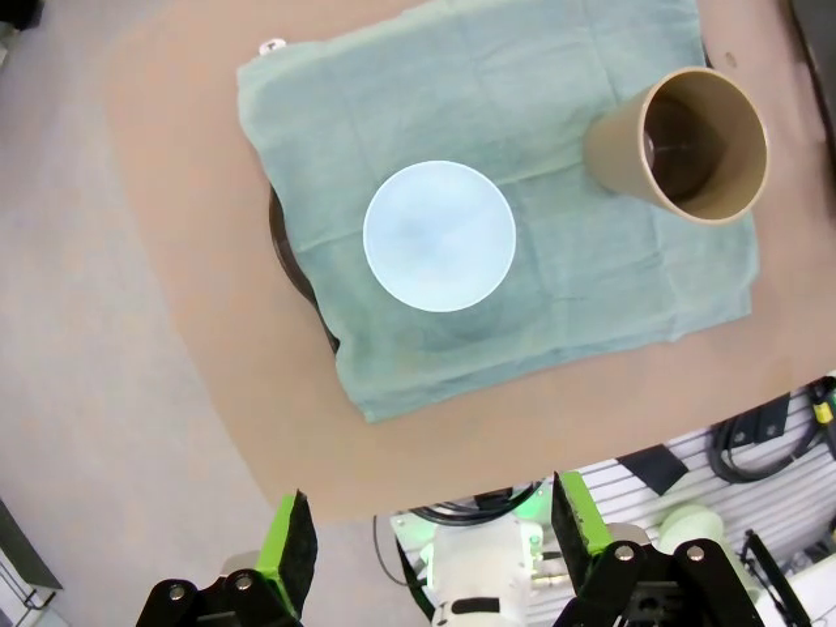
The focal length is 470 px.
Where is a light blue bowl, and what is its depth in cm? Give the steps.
Position in the image: (439, 231)
Edges: (363, 236), (515, 236)
Size in pixels = 515 - 363 = 152 px
True size: about 11.7 cm
Distance from the camera = focal length * true size / size in pixels = 470 * 11.7 / 152 = 36.2 cm
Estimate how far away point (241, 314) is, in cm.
43.5
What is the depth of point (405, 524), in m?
0.62
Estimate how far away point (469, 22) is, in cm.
33.1
